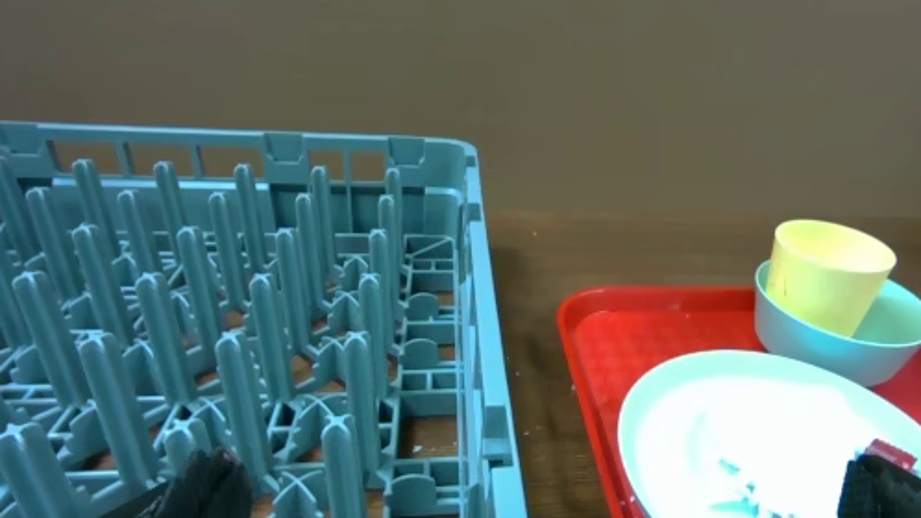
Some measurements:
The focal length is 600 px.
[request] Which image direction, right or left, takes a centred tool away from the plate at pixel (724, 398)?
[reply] left
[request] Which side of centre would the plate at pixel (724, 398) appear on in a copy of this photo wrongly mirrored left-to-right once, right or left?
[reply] left
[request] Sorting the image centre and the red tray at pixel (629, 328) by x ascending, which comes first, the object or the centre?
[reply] the centre
